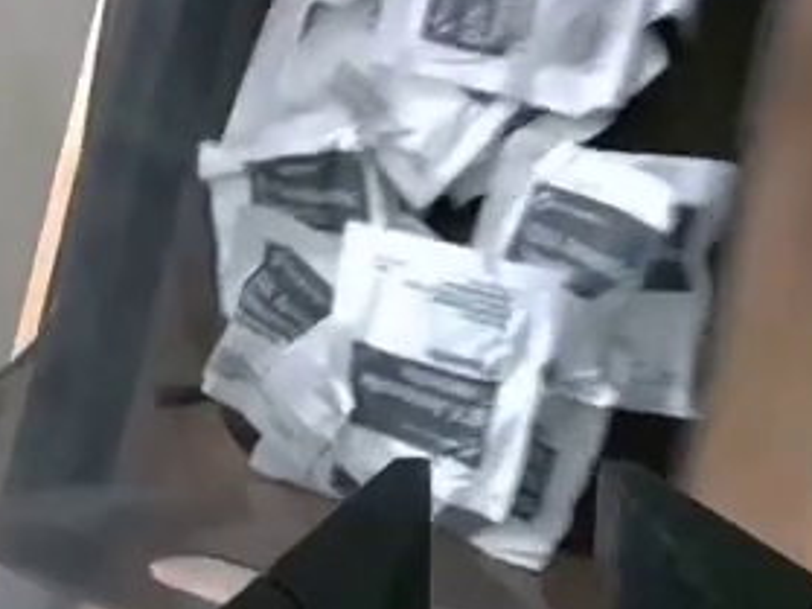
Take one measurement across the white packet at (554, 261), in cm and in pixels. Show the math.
Physical size ≈ 3.6 cm
Opposite edges: (474, 235), (634, 288)
Apparent size = √((634 - 474)² + (288 - 235)²) = 169 px
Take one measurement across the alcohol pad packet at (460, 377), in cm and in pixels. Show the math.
Physical size ≈ 4.6 cm
Opposite edges: (347, 348), (541, 399)
Apparent size = √((541 - 347)² + (399 - 348)²) = 201 px
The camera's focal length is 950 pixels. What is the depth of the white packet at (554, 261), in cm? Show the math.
Distance = focal length · physical size / apparent size = 950 · 3.6 / 169 = 20.2 cm
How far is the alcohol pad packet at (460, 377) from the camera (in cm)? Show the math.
Distance = focal length · physical size / apparent size = 950 · 4.6 / 201 = 21.7 cm
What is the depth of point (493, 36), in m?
0.200
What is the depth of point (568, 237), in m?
0.199
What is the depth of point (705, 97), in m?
0.199
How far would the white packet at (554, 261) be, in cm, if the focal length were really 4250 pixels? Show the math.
Distance = focal length · physical size / apparent size = 4250 · 3.6 / 169 = 90.5 cm
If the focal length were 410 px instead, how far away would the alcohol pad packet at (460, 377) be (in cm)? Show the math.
Distance = focal length · physical size / apparent size = 410 · 4.6 / 201 = 9.4 cm
